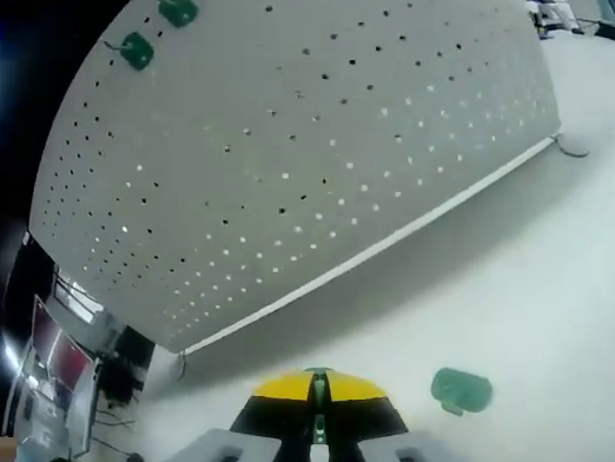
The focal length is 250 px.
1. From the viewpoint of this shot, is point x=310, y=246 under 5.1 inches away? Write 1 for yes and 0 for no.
0
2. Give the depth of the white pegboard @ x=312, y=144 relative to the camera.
about 8.0 inches
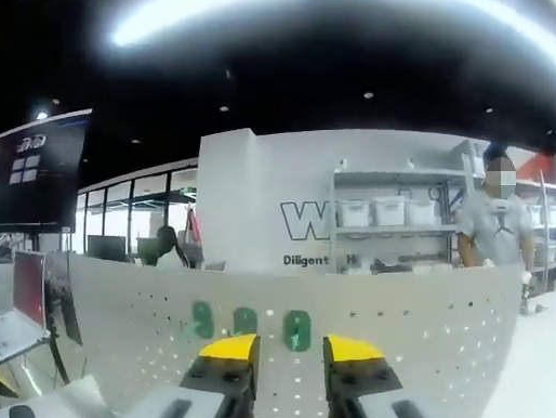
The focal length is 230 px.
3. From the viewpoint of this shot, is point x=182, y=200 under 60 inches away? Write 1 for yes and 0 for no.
0
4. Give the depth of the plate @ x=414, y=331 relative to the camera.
about 6.6 inches
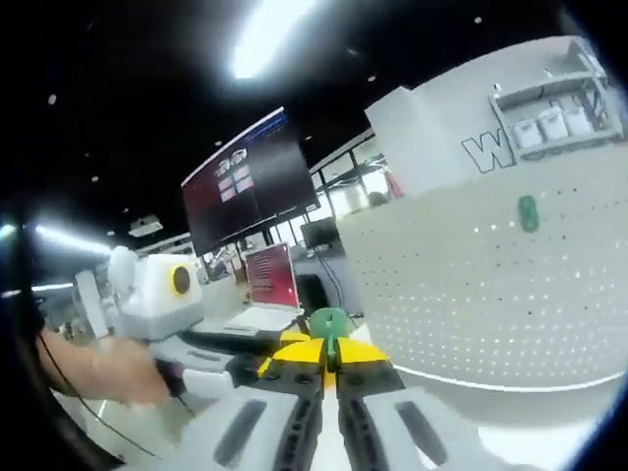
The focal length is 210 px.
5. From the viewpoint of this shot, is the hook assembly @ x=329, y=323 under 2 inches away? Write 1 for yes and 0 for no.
0
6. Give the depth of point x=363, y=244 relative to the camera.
about 15.2 inches
